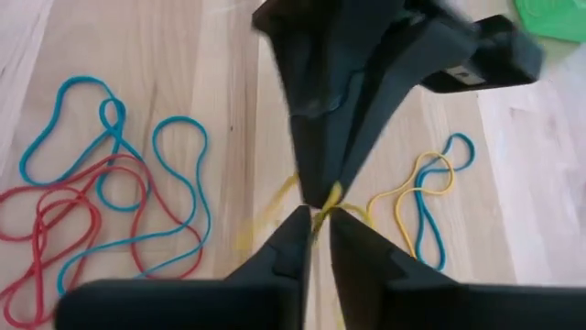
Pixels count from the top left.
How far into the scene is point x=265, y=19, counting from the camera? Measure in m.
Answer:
Roughly 0.115 m.
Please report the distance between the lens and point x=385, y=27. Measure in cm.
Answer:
Roughly 9.6 cm.
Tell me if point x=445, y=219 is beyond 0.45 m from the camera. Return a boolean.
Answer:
False
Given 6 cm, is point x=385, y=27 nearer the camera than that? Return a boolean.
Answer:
False
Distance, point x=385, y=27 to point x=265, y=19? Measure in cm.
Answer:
Roughly 4.6 cm.
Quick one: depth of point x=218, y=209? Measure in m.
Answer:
Roughly 0.194 m.
